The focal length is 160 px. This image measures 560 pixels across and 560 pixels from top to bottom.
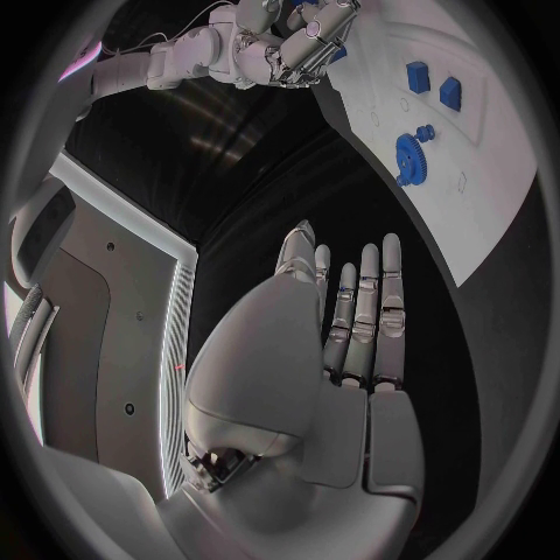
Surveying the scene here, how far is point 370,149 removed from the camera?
0.887 ft

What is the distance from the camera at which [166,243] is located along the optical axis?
53.84 inches

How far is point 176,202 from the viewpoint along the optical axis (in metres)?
1.243

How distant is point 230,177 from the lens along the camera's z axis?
116.2 centimetres

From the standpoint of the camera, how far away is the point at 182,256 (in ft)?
4.833

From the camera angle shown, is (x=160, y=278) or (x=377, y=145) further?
(x=160, y=278)

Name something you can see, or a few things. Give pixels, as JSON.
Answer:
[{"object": "board", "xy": [480, 174]}, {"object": "gear", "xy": [410, 158]}]

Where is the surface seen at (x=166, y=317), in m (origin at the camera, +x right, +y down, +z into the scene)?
(-1.126, 0.302, 1.250)

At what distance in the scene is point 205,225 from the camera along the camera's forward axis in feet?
4.889

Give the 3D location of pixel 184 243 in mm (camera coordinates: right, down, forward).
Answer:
(-1073, -319, 1508)

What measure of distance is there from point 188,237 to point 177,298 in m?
0.590

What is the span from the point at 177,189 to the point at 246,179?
0.658 meters

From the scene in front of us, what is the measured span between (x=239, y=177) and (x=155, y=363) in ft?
5.088

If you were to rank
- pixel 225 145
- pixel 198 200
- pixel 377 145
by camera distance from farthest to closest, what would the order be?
pixel 198 200 > pixel 225 145 > pixel 377 145

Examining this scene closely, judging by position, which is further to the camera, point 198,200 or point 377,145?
point 198,200

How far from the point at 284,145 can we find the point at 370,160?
2.969 ft

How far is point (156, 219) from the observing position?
4.350 ft

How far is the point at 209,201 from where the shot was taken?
51.12 inches
